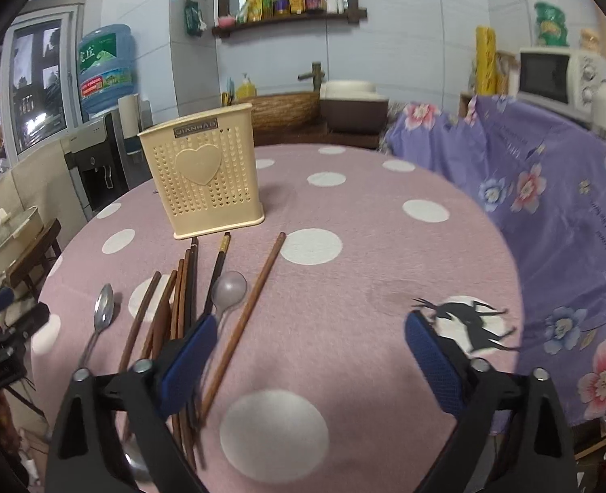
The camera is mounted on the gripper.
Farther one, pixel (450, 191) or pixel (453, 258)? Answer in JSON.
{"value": "pixel (450, 191)"}

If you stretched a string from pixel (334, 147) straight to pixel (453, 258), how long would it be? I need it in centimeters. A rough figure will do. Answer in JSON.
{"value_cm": 48}

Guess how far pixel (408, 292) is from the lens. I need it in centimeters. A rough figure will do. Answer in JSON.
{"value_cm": 22}

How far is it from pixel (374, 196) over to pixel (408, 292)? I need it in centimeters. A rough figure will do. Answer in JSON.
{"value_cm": 21}

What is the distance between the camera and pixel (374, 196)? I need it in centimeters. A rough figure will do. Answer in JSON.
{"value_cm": 38}

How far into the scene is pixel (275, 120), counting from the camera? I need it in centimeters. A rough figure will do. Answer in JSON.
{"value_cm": 82}

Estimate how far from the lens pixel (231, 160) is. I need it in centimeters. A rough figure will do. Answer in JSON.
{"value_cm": 28}

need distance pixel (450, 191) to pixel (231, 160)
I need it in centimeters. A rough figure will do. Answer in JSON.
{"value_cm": 37}

